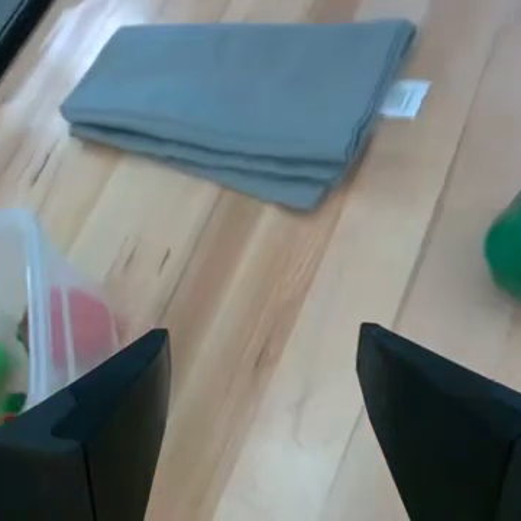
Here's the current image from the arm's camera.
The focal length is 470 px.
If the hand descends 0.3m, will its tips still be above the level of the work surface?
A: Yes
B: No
B
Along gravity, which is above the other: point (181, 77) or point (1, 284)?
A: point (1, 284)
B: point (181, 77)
A
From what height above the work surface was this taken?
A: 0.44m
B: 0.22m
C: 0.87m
B
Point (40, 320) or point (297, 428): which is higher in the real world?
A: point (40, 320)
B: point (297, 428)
A
